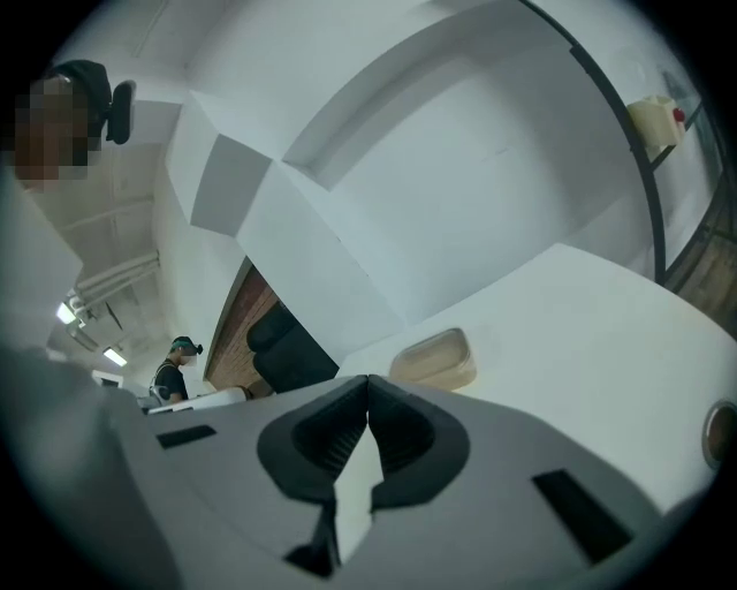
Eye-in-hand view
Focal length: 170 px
Does point (271, 166) lie farther from the camera than point (211, 232)?
No

From this vantage point, how far off is point (286, 250)?
Maybe 0.580 m.

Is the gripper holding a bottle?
No, it isn't.

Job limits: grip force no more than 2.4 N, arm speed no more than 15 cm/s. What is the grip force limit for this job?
2.4 N

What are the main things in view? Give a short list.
Gripper, white table, shallow container, black chair, two people, ceiling lights

Work out how far the point at (433, 360) is from the camera's viewpoint.
Close to 0.281 m.

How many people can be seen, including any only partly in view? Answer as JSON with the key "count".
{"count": 2}

